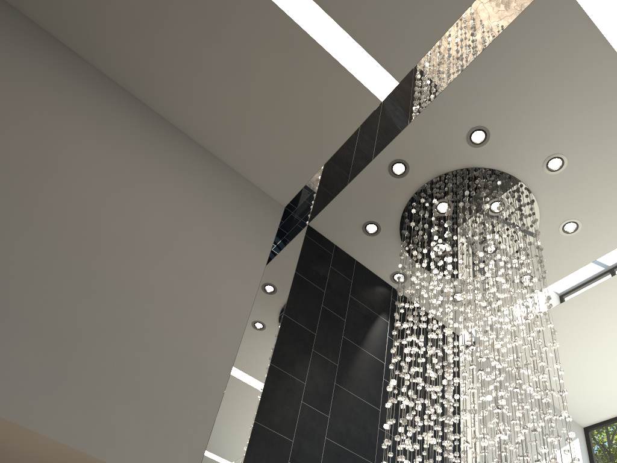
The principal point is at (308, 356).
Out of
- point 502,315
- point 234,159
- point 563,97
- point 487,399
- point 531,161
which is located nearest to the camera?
point 487,399

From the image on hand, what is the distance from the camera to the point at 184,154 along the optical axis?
15.4ft

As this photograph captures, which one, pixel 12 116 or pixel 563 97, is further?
pixel 563 97

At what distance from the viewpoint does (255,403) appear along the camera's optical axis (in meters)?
3.98

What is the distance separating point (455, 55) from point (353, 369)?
2659 mm

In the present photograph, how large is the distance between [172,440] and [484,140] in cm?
350

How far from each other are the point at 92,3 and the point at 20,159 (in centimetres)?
149

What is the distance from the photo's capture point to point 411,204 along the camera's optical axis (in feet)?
16.3

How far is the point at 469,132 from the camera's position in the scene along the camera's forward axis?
4.36 m

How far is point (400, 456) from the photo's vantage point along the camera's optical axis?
3.60 meters

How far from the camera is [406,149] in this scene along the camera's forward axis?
15.0 ft

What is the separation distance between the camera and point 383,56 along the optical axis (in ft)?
13.2

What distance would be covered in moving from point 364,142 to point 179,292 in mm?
2127

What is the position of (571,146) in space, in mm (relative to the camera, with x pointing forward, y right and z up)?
(4316, 2185, 1740)

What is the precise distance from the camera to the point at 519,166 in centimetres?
452

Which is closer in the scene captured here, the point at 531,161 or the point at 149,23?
the point at 149,23

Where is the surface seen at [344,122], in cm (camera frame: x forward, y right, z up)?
(448, 31, 201)

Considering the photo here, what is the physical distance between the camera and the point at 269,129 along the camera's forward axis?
465 centimetres

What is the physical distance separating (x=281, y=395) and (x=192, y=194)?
194cm

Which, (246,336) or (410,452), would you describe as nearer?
(246,336)

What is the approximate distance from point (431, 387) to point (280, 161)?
109 inches

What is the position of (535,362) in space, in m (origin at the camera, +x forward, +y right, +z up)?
(6.42, 2.80, -0.07)

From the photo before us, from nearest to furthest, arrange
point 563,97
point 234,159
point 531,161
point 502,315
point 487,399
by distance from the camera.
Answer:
point 487,399 → point 563,97 → point 531,161 → point 234,159 → point 502,315
